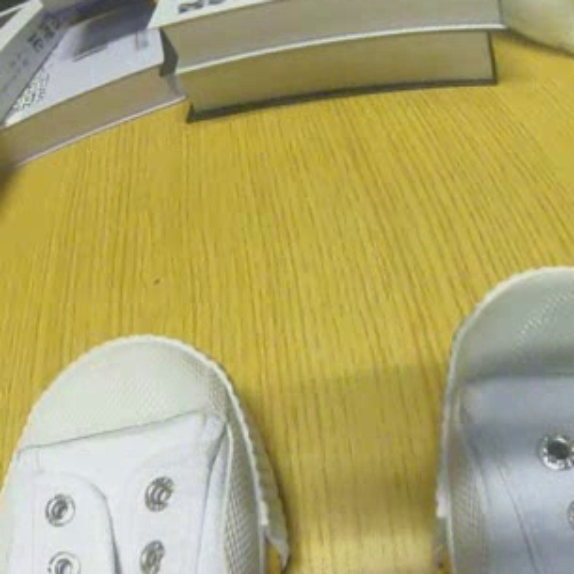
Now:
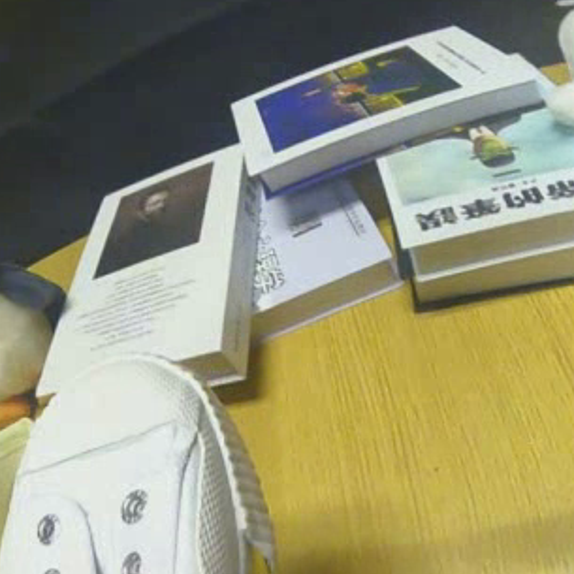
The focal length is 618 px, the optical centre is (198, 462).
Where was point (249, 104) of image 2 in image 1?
out of view
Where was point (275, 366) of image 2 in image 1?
[15, 186]
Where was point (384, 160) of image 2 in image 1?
out of view
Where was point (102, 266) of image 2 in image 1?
out of view
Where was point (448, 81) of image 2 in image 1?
out of view
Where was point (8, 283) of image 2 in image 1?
out of view
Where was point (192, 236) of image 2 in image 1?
out of view
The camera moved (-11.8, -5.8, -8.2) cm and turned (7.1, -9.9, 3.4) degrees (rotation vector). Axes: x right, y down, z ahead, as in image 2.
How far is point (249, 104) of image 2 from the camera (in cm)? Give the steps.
Match in image 1: out of view, so can't triangulate
Depth ≈ 48.2 cm
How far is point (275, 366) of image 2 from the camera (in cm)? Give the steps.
Match in image 1: (15, 186)
Lens distortion: too large to triangulate
Depth ≈ 44.7 cm
